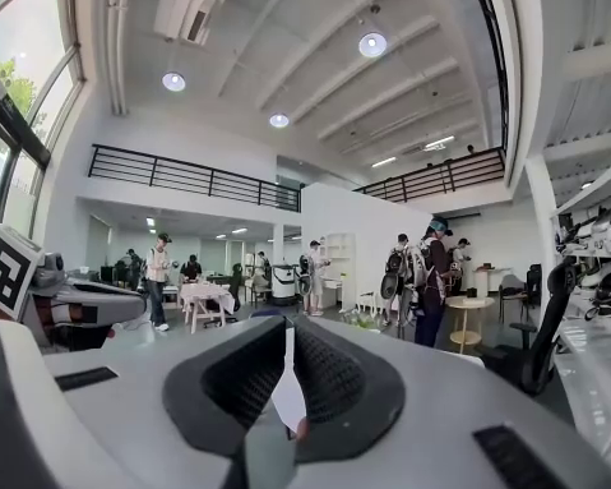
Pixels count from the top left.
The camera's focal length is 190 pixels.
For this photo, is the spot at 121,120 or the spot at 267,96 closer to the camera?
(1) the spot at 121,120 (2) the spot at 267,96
(1)
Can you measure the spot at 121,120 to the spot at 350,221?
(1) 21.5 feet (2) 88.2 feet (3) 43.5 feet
(1)
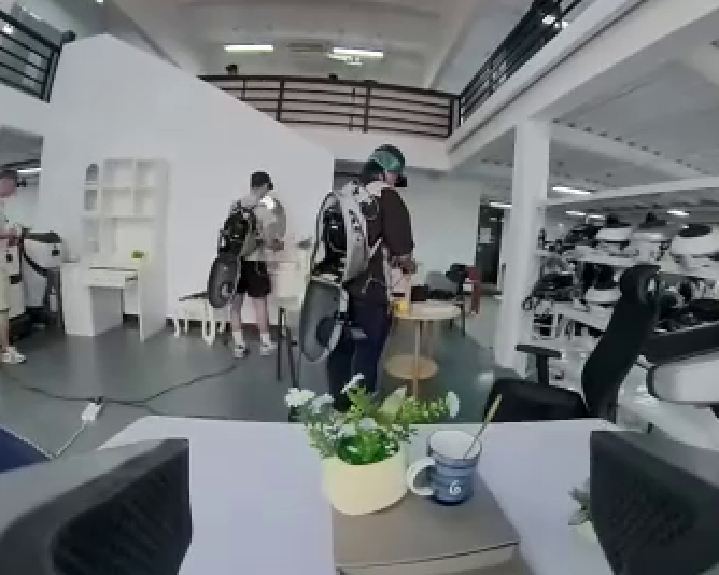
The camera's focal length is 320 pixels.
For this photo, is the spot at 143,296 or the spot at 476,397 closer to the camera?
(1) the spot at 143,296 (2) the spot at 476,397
(2)
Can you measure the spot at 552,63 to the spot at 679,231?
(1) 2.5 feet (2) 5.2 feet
(2)
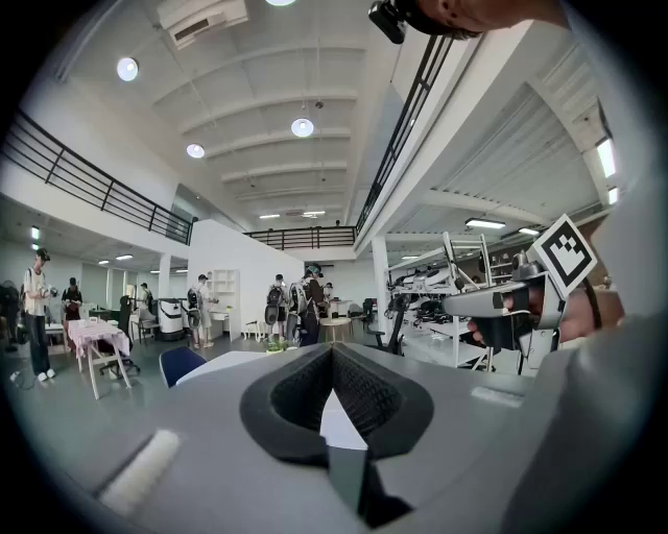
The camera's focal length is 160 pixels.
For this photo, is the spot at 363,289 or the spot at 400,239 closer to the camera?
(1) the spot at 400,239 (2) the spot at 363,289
(1)
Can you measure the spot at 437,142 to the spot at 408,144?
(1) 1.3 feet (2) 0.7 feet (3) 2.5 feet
(1)
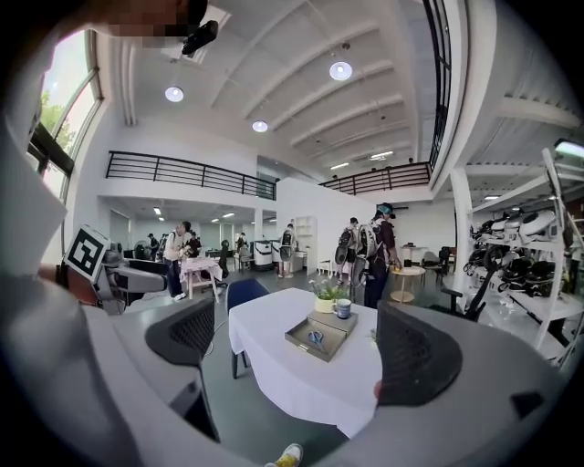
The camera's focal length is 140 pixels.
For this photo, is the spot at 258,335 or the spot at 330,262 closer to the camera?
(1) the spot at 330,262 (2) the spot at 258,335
(2)
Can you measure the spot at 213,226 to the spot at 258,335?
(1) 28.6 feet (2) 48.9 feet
(1)
